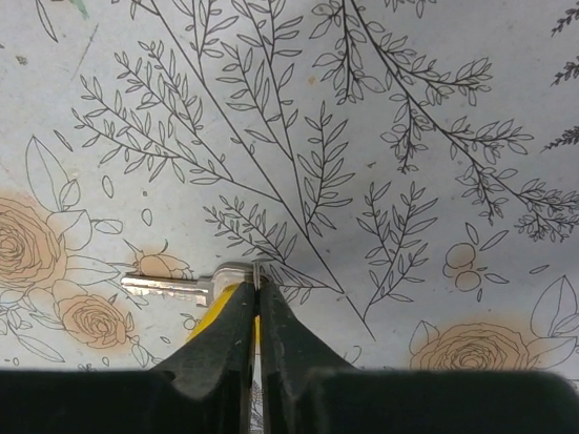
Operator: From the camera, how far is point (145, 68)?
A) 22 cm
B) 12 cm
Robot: B
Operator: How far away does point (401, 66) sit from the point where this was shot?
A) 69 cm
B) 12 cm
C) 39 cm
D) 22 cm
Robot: B
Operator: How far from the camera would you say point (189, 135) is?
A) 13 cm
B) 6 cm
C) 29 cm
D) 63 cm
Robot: A
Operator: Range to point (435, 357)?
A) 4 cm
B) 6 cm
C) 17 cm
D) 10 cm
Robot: C
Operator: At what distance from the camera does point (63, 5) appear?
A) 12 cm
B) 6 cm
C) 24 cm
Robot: A
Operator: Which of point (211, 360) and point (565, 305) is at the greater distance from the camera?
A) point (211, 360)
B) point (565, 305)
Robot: B
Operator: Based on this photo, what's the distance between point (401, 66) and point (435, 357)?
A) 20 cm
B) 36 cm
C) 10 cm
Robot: C
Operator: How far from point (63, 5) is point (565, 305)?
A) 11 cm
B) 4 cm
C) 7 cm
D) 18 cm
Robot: D
